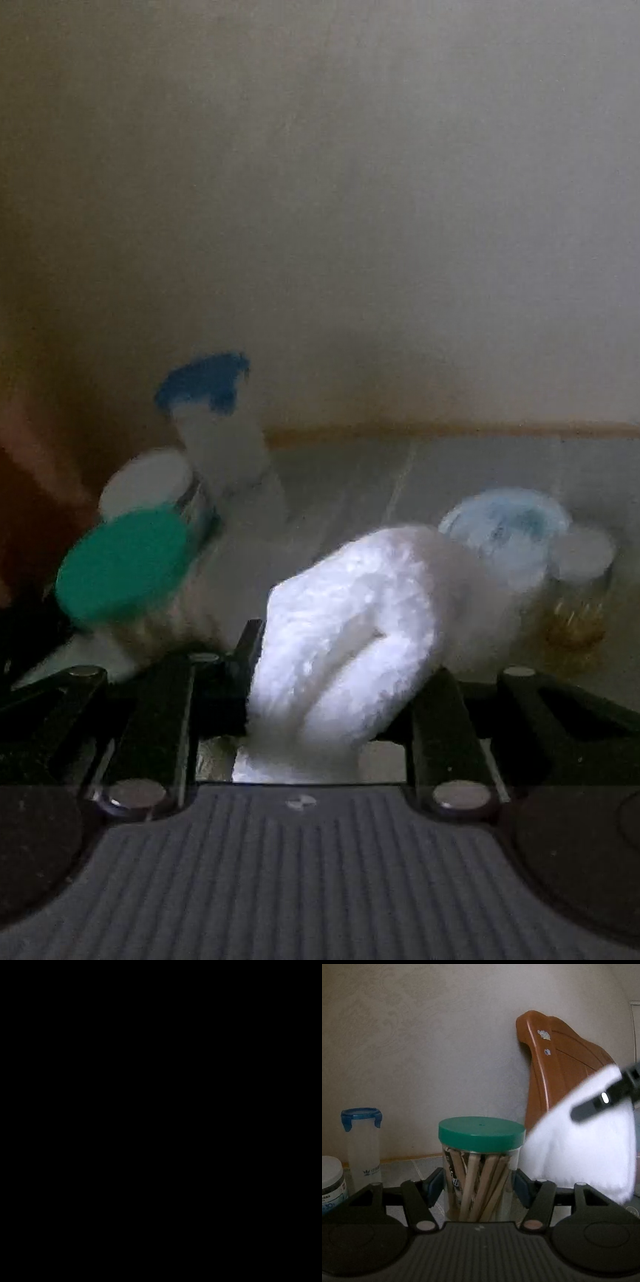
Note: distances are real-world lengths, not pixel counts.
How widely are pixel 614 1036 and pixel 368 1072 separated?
181.1 cm

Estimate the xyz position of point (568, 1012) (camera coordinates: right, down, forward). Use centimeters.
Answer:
(46.1, -58.8, 75.3)

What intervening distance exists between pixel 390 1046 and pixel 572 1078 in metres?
0.622

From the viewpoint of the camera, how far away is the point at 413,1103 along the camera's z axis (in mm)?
482

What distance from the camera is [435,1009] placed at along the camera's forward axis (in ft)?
1.466

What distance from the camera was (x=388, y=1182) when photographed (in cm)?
34.8

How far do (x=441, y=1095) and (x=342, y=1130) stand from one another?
0.303 m

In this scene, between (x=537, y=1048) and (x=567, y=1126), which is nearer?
(x=567, y=1126)

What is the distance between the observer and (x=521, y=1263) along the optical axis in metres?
0.040

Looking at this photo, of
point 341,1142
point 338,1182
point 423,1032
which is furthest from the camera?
point 423,1032

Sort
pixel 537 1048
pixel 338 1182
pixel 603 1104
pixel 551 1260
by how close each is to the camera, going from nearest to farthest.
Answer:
1. pixel 551 1260
2. pixel 603 1104
3. pixel 338 1182
4. pixel 537 1048

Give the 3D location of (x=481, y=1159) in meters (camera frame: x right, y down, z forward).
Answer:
(0.001, 0.021, 0.106)

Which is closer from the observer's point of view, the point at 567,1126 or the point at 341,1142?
the point at 567,1126

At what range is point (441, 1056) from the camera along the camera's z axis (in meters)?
0.496

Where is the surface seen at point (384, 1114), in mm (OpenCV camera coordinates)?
(-259, -25, 442)

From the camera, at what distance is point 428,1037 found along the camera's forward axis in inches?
18.16

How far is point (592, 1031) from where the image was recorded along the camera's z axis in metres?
0.917

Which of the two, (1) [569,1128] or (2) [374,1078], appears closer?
(1) [569,1128]

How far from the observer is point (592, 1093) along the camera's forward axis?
0.139 m

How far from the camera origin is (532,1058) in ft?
1.775

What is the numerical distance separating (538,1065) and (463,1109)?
274 millimetres

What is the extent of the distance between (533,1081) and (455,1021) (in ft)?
1.014

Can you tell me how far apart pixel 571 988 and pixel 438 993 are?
0.813 metres
